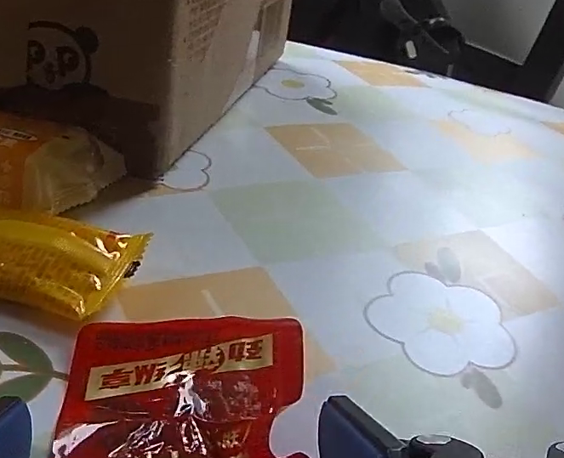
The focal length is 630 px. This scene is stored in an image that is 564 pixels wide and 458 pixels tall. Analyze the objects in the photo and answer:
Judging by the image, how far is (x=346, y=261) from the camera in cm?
25.3

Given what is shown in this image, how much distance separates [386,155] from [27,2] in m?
0.198

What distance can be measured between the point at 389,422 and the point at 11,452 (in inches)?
4.52

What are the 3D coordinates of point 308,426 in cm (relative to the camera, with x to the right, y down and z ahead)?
(0.8, 5.3, 16.6)

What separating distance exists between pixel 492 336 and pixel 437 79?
0.302 meters

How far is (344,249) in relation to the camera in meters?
0.261

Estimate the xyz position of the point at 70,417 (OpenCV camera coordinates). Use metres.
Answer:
(-0.047, 0.042, 0.133)

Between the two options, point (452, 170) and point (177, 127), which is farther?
point (452, 170)

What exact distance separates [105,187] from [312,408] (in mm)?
134

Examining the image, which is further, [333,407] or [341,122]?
[341,122]

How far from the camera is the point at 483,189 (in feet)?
1.073

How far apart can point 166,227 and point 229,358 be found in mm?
116

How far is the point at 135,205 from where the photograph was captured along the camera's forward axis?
0.264 m

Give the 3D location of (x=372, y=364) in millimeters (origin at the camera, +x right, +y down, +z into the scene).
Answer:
(30, 44, 206)

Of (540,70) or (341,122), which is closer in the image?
(341,122)

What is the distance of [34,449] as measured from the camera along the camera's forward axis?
0.137 m

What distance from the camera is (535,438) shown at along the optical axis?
0.187 meters

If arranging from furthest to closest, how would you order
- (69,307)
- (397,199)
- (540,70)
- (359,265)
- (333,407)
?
(540,70) > (397,199) > (359,265) > (69,307) > (333,407)

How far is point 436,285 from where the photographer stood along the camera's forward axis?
24.9cm

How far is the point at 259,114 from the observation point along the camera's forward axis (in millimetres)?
362

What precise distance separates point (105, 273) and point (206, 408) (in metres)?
0.084

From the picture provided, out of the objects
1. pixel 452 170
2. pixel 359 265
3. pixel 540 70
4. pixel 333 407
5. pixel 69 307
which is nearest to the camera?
pixel 333 407

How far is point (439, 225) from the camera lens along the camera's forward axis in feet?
0.945
